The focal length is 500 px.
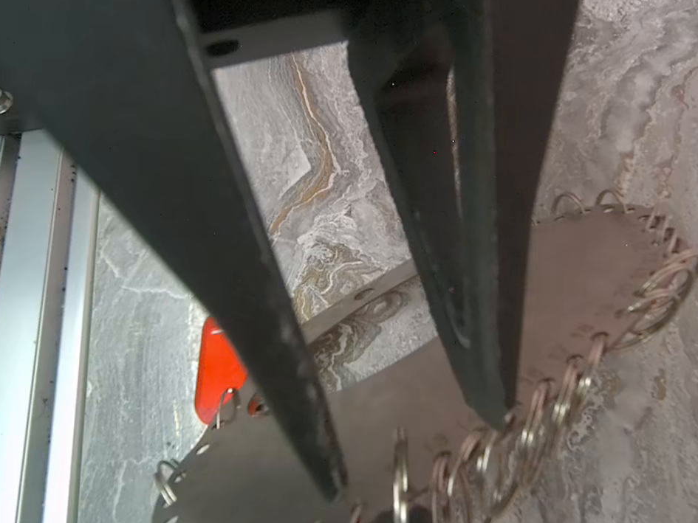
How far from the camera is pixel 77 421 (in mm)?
211

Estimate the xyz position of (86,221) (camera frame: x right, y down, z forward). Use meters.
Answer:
(-0.121, -0.018, 0.248)

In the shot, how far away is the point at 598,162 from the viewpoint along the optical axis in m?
0.23

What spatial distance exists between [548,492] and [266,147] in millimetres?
191

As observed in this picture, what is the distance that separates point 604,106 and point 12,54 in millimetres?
262

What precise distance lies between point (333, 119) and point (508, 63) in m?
0.20

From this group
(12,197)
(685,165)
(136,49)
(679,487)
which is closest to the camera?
(136,49)

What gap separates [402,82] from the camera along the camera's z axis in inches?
3.86

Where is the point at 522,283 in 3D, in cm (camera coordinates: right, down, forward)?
(2.7, 0.3, 7.5)

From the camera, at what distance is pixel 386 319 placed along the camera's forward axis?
0.21 metres

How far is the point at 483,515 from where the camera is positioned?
0.11m

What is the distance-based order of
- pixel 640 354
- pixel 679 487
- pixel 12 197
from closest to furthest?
pixel 679 487
pixel 640 354
pixel 12 197

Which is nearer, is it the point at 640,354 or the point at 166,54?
the point at 166,54

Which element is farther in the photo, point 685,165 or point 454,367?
point 685,165

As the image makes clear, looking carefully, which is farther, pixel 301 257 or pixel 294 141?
pixel 294 141

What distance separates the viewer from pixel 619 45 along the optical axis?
0.26m

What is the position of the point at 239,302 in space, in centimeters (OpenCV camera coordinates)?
(-1.3, 0.5, 6.2)

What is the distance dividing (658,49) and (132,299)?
293 millimetres

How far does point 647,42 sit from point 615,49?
0.064 feet

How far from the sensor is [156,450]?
0.20 m

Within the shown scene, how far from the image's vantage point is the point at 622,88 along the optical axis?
24.7 cm

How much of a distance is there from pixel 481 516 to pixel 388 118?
0.08 m

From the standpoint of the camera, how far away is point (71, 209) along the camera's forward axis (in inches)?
9.93
